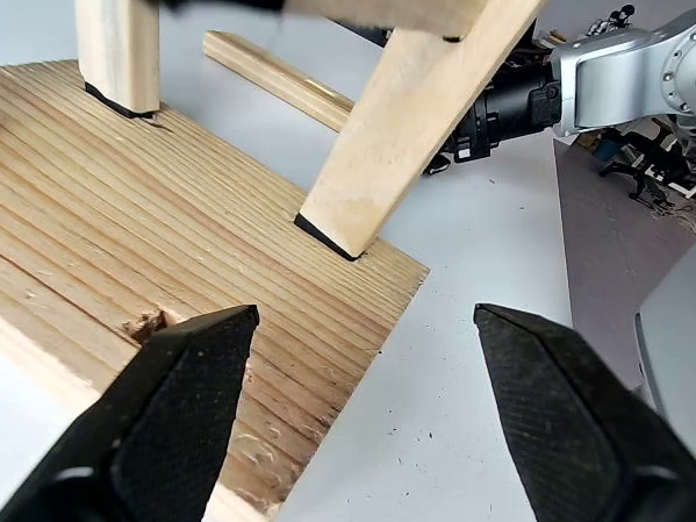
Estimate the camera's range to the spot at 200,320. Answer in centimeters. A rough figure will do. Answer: 8 centimeters
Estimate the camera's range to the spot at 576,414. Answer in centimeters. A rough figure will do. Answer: 5 centimeters
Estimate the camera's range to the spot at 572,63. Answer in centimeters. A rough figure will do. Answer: 25 centimeters
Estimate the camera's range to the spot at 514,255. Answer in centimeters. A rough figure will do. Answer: 30 centimeters
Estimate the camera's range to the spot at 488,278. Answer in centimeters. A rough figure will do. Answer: 26 centimeters
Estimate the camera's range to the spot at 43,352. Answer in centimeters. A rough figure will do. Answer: 11 centimeters
